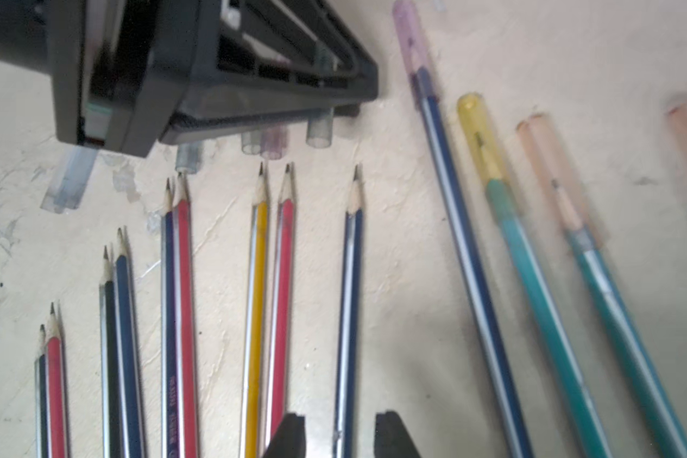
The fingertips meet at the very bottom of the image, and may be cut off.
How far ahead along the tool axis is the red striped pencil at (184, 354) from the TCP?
2 inches.

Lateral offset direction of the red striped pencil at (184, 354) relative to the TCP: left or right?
Left.

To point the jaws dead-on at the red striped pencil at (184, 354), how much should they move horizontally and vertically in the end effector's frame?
Left by 3 inches; down by 1 inch.

